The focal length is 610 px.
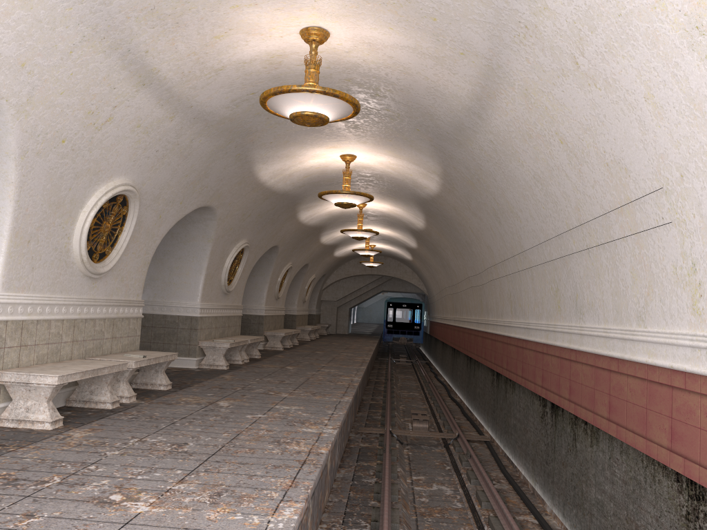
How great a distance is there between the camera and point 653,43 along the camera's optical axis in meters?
3.49

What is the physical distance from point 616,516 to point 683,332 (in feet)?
7.24

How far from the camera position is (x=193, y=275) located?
11.6 meters

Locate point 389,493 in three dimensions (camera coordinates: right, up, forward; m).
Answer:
(0.44, -2.75, 7.35)

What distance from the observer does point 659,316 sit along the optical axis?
4.45m

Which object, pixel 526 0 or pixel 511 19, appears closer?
pixel 526 0

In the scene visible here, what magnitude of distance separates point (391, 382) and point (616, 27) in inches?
648

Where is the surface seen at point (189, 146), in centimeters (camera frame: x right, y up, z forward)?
(-214, 155, 800)

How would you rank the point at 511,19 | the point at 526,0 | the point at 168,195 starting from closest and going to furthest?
the point at 526,0 → the point at 511,19 → the point at 168,195

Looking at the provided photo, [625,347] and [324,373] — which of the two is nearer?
[625,347]

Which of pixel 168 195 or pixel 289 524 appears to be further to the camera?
pixel 168 195

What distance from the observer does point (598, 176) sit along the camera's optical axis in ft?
16.7

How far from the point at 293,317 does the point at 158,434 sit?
1788cm

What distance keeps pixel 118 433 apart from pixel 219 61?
3.85m

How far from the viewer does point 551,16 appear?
418 cm

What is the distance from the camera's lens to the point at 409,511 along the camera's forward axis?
7.42 metres

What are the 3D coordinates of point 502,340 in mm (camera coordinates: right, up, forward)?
(2596, -1313, 10632)

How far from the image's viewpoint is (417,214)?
1481 centimetres

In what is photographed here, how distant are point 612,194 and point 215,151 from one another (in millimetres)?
5607

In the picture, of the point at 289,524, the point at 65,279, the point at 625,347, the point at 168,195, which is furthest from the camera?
the point at 168,195

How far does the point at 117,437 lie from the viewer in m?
5.45

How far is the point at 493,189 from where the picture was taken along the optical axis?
836 centimetres

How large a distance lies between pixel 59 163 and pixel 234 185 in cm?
448
